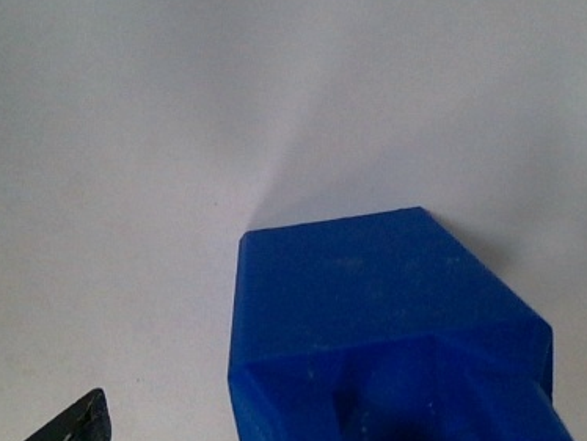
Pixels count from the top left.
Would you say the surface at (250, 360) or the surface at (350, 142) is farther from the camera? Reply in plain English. The surface at (350, 142) is farther.
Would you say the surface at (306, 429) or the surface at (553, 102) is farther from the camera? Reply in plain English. The surface at (553, 102) is farther.
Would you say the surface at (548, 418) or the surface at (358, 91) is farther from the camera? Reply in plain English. The surface at (358, 91) is farther.
